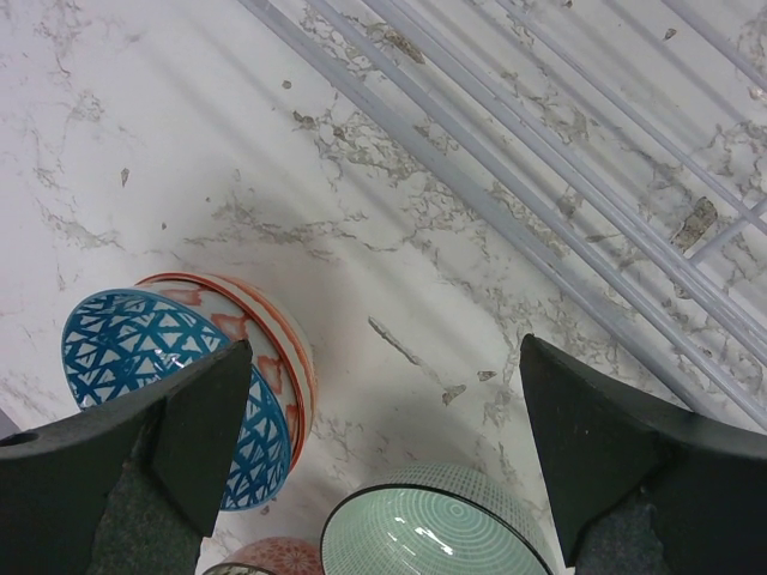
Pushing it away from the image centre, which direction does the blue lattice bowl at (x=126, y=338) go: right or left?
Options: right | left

left

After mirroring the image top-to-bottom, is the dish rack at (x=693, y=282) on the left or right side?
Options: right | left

right

